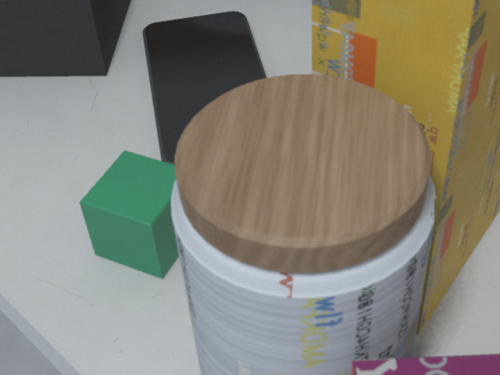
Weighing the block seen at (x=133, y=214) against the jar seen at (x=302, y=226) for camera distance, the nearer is the jar.
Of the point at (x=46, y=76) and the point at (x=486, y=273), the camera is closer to the point at (x=486, y=273).
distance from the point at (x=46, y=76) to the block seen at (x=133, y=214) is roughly nineteen centimetres
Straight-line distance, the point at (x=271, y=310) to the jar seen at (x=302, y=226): three centimetres.
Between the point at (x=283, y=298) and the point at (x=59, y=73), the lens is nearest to the point at (x=283, y=298).
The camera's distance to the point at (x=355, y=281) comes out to twenty-two centimetres.
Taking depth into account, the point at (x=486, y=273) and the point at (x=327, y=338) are sixteen centimetres apart.
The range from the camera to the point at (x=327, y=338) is twenty-four centimetres.
